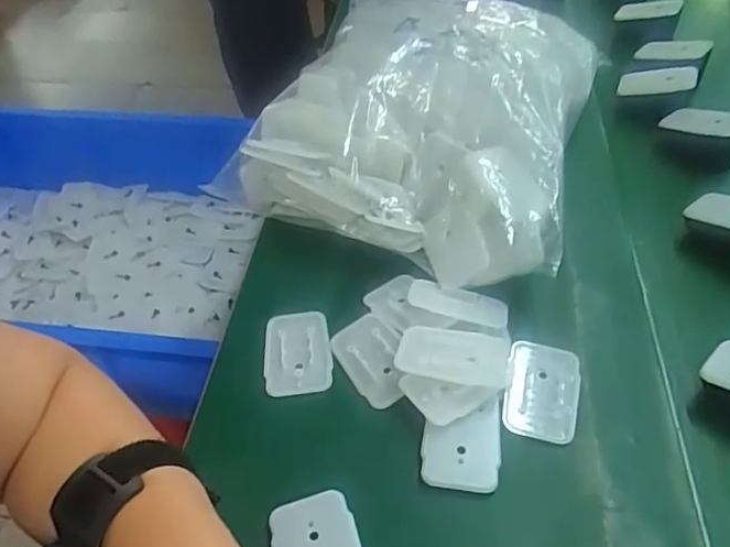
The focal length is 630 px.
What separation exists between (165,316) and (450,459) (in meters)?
0.452

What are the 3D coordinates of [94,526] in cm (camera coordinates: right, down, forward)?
(-11.4, 10.7, 26.7)

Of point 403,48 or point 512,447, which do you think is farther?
point 403,48

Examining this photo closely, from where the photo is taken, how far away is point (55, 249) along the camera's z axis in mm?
806

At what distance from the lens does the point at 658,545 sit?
331mm

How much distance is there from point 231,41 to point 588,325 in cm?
90.1

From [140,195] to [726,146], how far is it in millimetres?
708

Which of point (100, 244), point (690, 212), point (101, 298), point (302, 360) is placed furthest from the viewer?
point (100, 244)

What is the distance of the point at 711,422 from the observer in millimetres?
394

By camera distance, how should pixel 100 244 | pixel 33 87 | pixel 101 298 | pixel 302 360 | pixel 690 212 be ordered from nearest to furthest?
1. pixel 302 360
2. pixel 690 212
3. pixel 101 298
4. pixel 100 244
5. pixel 33 87

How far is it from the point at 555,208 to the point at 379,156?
136mm

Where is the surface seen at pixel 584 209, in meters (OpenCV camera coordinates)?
(0.179, -0.052, 0.519)

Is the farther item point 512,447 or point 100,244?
point 100,244

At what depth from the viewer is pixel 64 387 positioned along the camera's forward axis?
1.002 ft

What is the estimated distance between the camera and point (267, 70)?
1119mm

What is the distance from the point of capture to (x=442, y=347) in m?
0.404

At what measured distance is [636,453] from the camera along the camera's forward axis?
0.368 meters

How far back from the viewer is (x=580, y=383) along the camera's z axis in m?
0.397

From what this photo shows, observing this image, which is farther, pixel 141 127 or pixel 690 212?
pixel 141 127

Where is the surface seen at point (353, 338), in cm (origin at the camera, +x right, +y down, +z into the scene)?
(-0.7, 4.4, 43.0)

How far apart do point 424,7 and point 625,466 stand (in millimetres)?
398

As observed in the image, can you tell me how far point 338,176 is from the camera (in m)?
0.479

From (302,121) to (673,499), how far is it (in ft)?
1.187
